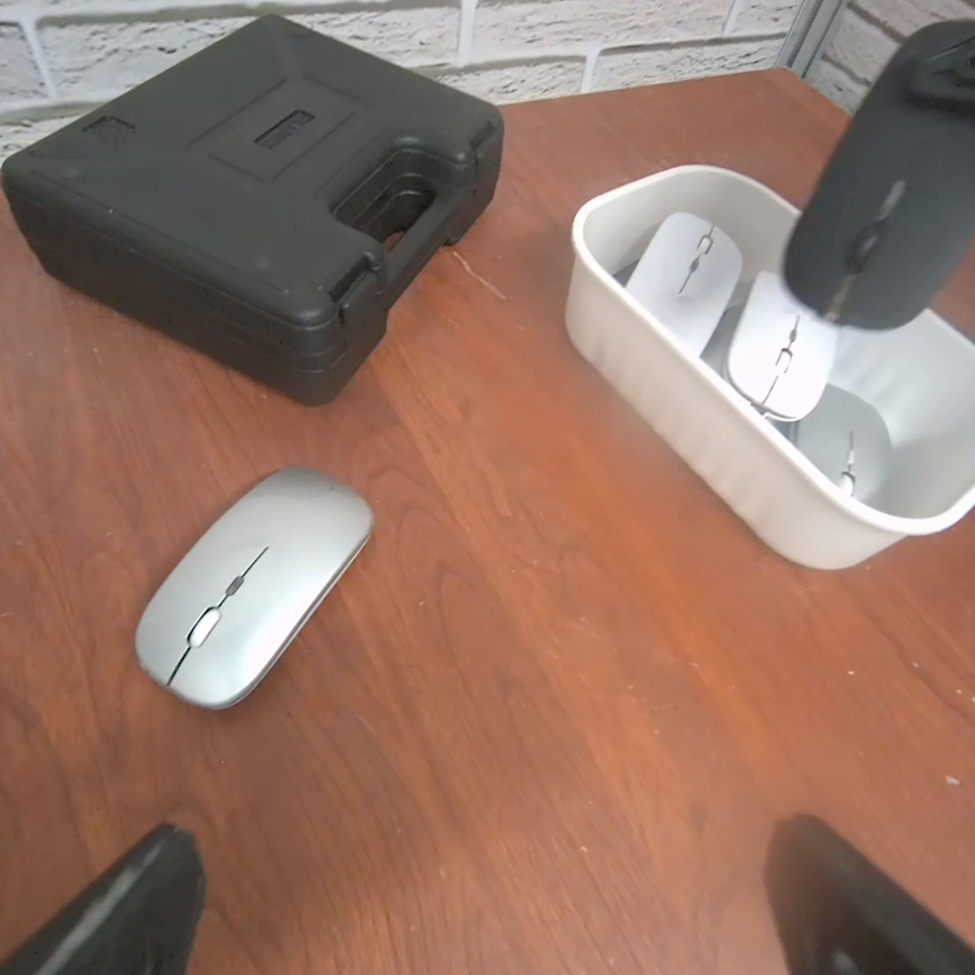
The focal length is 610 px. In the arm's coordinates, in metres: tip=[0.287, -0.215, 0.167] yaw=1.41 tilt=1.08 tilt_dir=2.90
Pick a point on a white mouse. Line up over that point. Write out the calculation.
White mouse: at (682, 281)
Going straight down, the gripper lands at: (431, 899)
Error right in the image ≈ 0.127 m
Error up in the image ≈ 0.283 m
Image right, in the arm's axes = (cos(yaw), sin(yaw)) = (cos(1.41), sin(1.41)) = (0.160, 0.987)
Image up, in the arm's axes = (-sin(yaw), cos(yaw)) = (-0.987, 0.160)
Move = error right × image right + error up × image up = 0.127 × (0.160, 0.987) + 0.283 × (-0.987, 0.160) = (-0.259, 0.171) m
Target = tip + move = (0.287, -0.215) + (-0.259, 0.171) = (0.028, -0.044) m
Length of the move = √((-0.259)² + 0.171²) = 0.310 m
Lined up to begin with (within 0.02 m)? 0.310 ≥ 0.02, so no
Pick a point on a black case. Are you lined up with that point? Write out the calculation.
Black case: at (218, 205)
Going straight down, the gripper lands at: (431, 899)
Error right in the image ≈ -0.126 m
Error up in the image ≈ 0.274 m
Image right, in the arm's axes = (cos(yaw), sin(yaw)) = (cos(1.41), sin(1.41)) = (0.160, 0.987)
Image up, in the arm's axes = (-sin(yaw), cos(yaw)) = (-0.987, 0.160)
Move = error right × image right + error up × image up = -0.126 × (0.160, 0.987) + 0.274 × (-0.987, 0.160) = (-0.291, -0.081) m
Target = tip + move = (0.287, -0.215) + (-0.291, -0.081) = (-0.004, -0.296) m
Length of the move = √((-0.291)² + (-0.081)²) = 0.302 m
Lined up (within 0.02 m)? 0.302 ≥ 0.02, so no
